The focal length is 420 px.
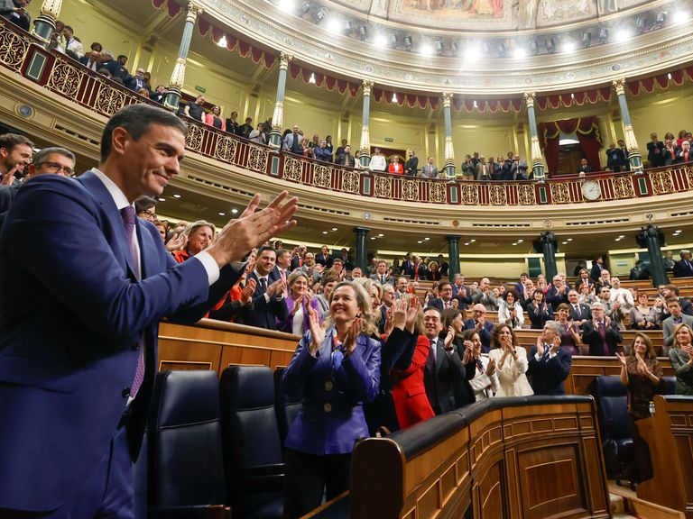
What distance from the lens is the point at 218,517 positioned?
4.46 feet

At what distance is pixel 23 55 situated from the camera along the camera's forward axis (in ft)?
20.0

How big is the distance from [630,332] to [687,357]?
1784mm

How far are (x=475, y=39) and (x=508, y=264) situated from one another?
7019mm

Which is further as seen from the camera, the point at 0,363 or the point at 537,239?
the point at 537,239

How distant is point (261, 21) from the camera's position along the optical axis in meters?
10.6

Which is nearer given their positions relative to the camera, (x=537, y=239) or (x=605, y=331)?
(x=605, y=331)

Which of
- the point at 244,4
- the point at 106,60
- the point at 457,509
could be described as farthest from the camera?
the point at 244,4

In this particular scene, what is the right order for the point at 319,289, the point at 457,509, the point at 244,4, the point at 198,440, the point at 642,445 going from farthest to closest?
the point at 244,4, the point at 319,289, the point at 642,445, the point at 198,440, the point at 457,509

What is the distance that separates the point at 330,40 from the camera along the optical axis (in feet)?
38.4

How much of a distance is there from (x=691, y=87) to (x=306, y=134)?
11429mm

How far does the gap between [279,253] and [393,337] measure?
10.0 feet

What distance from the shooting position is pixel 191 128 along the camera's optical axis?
8.36 m

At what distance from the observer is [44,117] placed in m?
6.29

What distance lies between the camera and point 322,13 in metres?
11.6

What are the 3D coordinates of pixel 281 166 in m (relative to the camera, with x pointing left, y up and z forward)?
(1.48, 2.15, 9.62)

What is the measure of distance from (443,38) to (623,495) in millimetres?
12900

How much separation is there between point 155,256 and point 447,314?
2690mm

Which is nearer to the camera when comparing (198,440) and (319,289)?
(198,440)

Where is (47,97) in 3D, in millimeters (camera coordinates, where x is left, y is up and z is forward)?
(4484, 2430, 6261)

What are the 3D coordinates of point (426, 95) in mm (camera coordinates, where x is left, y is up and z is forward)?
(-2408, 4960, 12590)

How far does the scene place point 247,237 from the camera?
981 mm

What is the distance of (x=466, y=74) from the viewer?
41.6ft
